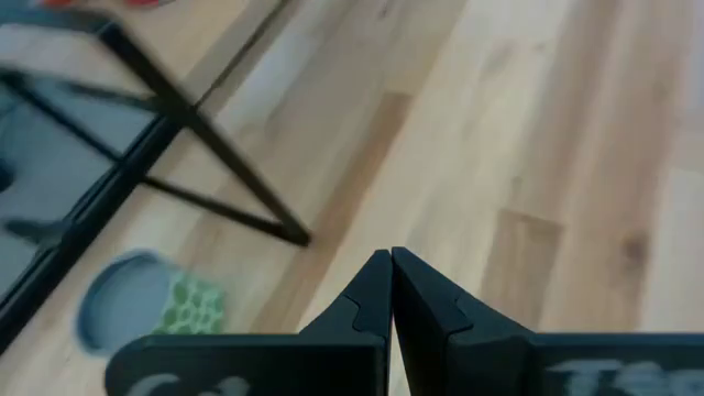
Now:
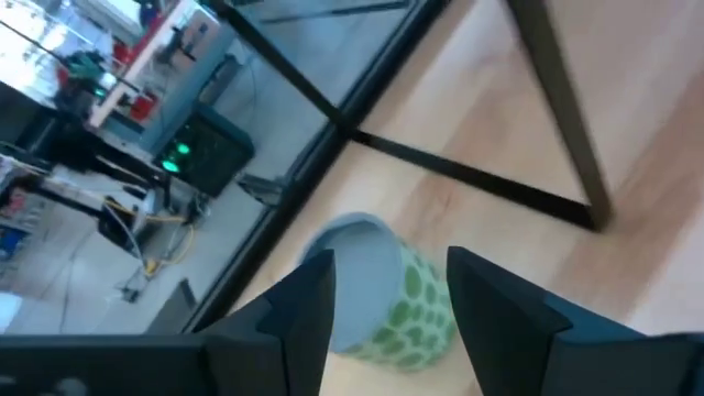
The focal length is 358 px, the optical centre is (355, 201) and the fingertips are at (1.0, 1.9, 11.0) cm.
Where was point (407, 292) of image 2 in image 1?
[175, 301]
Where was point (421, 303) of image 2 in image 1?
[188, 308]
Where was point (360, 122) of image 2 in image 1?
[148, 169]
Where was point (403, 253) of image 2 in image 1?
[172, 276]
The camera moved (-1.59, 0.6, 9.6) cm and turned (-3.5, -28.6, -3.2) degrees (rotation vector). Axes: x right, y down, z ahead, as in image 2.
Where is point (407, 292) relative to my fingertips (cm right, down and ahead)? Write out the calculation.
Same point in image 1: (175, 301)
Lens distortion: small
Without the rotation = (175, 301) rotated by (3.5, 28.6, 3.2) degrees = (364, 264)
Parallax in x = 364 - 407 = -43 px
Pixels from centre = 364 - 355 = 9 px
Depth = (focal length * move right - pixels from centre * move ahead) / parallax = (358 * (-1.59) - 9 * 9.6) / (-43) = (-569.22 - 86.4) / (-43) = -655.62 / (-43) = 15.2 cm
Right of the camera = (x - centre x) * depth / focal length = (407 - 355) * 15.2 / 358 = 2.2 cm
Down from the camera = (y - centre y) * depth / focal length = (292 - 201) * 15.2 / 358 = 3.9 cm
Offset = (right, down, depth) - fingertips = (2.2, 3.9, 15.2) - (1.0, 1.9, 11.0) = (1.2, 2.0, 4.2) cm
Would closing now pinch that exact spot? no
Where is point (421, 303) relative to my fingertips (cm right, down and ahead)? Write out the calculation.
Same point in image 1: (188, 308)
Lens distortion: small
Without the rotation = (188, 308) rotated by (3.5, 28.6, 3.2) degrees = (374, 272)
Parallax in x = 374 - 421 = -47 px
Pixels from centre = 374 - 355 = 19 px
Depth = (focal length * move right - pixels from centre * move ahead) / parallax = (358 * (-1.59) - 19 * 9.6) / (-47) = (-569.22 - 182.4) / (-47) = -751.62 / (-47) = 16.0 cm
Right of the camera = (x - centre x) * depth / focal length = (421 - 355) * 16.0 / 358 = 2.9 cm
Down from the camera = (y - centre y) * depth / focal length = (303 - 201) * 16.0 / 358 = 4.6 cm
Offset = (right, down, depth) - fingertips = (2.9, 4.6, 16.0) - (1.0, 1.9, 11.0) = (1.9, 2.7, 5.0) cm
Would closing now pinch that exact spot? no
